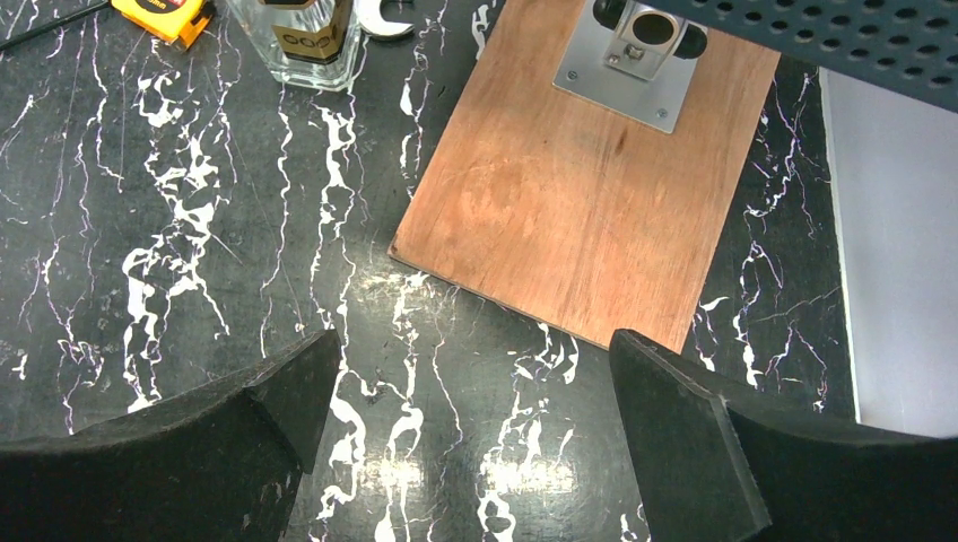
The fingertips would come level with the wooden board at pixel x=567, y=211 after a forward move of 18.5 centimetres.
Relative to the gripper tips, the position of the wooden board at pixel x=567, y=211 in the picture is higher.
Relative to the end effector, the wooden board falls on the right.
